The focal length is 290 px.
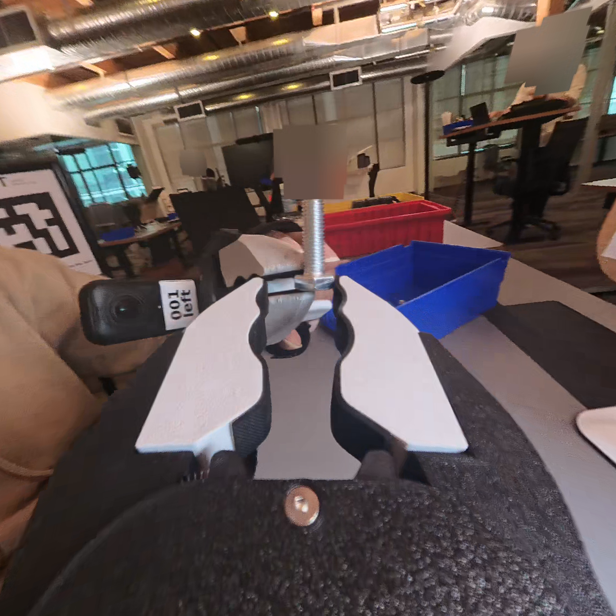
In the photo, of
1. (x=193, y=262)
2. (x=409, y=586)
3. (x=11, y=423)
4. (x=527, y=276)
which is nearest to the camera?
(x=409, y=586)

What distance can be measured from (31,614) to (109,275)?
91.7 cm

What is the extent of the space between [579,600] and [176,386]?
3.25 inches

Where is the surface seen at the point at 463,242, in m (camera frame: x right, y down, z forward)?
(0.447, -0.190, 0.854)

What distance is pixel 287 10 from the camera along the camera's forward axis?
2.892m

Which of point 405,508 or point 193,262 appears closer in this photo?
point 405,508

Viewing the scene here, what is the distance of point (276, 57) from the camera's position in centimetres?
456.2

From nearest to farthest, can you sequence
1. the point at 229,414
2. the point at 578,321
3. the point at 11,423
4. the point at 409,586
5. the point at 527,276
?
the point at 409,586 < the point at 229,414 < the point at 11,423 < the point at 578,321 < the point at 527,276

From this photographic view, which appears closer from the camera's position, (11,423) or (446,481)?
(446,481)

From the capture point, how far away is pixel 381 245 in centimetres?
86.3

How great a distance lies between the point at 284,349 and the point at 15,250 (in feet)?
1.257

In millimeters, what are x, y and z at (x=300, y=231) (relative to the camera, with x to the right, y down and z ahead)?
(-7, -67, 255)

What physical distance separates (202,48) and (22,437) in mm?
6116

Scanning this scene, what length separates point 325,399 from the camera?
0.401 meters

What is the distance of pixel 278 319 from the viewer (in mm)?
144

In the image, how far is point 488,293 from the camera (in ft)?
1.674

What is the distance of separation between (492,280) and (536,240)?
10.850 feet

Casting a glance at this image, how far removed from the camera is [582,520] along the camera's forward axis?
0.784 ft

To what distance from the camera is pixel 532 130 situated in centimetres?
265.7

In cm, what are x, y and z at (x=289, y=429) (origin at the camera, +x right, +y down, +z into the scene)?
(-2.3, 14.8, 36.3)

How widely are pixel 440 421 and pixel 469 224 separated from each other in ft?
14.342

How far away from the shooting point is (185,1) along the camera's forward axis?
2679 millimetres
